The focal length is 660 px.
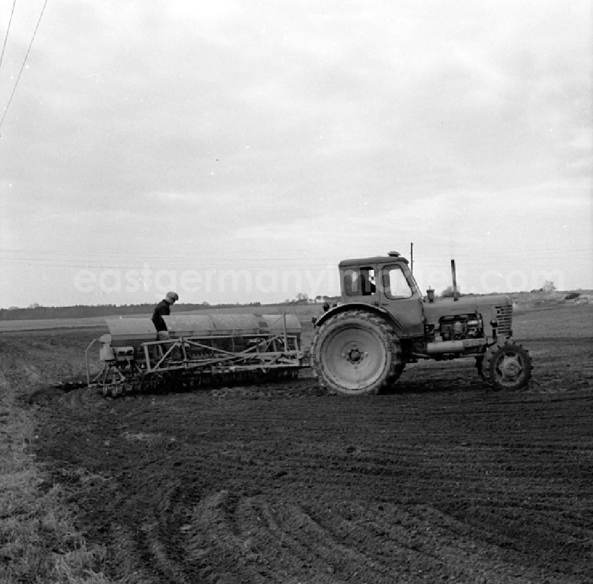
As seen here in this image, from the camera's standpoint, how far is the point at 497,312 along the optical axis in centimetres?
1113

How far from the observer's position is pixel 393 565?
13.5 ft

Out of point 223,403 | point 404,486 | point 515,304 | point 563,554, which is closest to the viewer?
point 563,554

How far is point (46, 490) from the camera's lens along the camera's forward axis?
603 cm

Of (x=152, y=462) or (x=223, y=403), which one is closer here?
(x=152, y=462)

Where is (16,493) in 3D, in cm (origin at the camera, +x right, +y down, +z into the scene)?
(-248, 178, 580)

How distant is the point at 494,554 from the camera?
4242 mm

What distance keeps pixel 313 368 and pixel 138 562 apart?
7.13 meters

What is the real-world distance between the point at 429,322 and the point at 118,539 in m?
7.45

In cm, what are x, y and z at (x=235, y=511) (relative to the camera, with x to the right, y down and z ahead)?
(-49, 178, 531)

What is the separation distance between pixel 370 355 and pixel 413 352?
80 cm

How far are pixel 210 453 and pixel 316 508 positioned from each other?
238cm

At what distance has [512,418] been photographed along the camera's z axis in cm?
848

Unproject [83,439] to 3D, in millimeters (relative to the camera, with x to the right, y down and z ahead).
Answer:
(-2760, 1912, 8500)

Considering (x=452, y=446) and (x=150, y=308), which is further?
(x=150, y=308)

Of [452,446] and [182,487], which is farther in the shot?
[452,446]

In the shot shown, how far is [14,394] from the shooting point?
42.3 ft

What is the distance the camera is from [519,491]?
18.0 ft

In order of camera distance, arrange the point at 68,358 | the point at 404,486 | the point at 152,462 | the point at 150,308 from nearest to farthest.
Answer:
1. the point at 404,486
2. the point at 152,462
3. the point at 68,358
4. the point at 150,308

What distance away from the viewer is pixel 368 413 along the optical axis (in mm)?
9336

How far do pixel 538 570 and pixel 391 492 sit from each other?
5.64 feet

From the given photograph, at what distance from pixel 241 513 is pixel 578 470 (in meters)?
3.12

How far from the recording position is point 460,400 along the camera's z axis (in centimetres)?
1005
